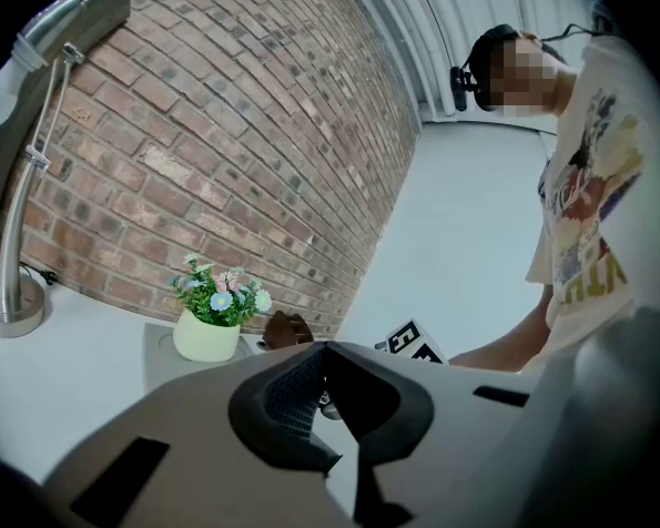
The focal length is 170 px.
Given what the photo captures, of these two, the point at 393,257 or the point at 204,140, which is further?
the point at 393,257

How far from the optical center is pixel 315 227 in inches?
24.24

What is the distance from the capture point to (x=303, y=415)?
78 millimetres

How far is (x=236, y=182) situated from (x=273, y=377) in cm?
45.0

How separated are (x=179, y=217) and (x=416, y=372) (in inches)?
18.44

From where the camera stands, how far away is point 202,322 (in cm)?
23.4

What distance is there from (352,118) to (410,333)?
0.80 meters

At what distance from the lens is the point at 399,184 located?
1.06 m

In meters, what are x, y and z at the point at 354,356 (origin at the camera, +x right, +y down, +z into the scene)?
(0.014, 0.052, 0.086)

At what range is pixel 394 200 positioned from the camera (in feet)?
3.47

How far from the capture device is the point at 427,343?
0.621 feet

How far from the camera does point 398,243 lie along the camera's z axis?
99.5 cm

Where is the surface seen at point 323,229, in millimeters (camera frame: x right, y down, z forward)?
(-26, -137, 648)

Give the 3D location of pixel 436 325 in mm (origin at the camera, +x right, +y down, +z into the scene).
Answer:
(551, 319, 764)

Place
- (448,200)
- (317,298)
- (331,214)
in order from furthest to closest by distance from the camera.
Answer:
(448,200), (317,298), (331,214)

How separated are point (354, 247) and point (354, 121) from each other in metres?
0.59

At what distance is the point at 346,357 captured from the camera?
0.09 m

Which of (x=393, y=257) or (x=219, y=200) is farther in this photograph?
(x=393, y=257)

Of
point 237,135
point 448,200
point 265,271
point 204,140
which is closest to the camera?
point 204,140

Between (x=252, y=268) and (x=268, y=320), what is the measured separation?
0.702ft

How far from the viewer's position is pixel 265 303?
268mm

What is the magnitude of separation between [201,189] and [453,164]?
1471 mm
